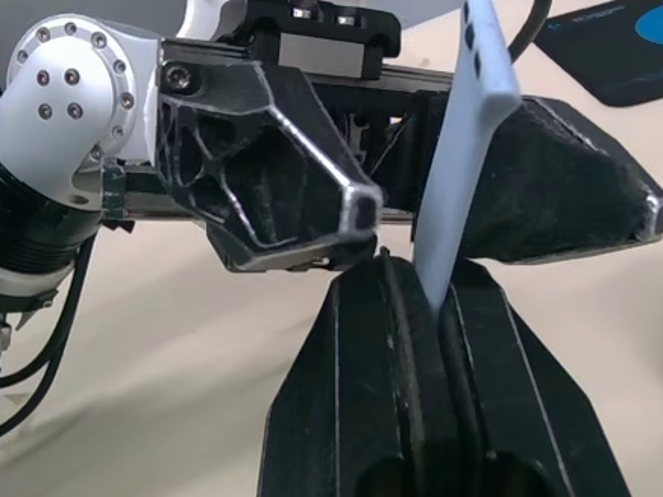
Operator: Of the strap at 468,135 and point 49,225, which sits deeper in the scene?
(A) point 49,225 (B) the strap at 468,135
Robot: A
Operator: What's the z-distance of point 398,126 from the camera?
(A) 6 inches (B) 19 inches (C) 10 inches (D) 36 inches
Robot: A
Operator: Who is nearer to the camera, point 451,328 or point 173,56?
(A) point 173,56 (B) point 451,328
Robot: B
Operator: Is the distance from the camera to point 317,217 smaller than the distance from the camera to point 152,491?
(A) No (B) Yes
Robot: B
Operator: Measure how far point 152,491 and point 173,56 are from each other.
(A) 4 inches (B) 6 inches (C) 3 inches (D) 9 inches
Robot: D
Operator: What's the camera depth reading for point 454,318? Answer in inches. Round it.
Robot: 3 inches
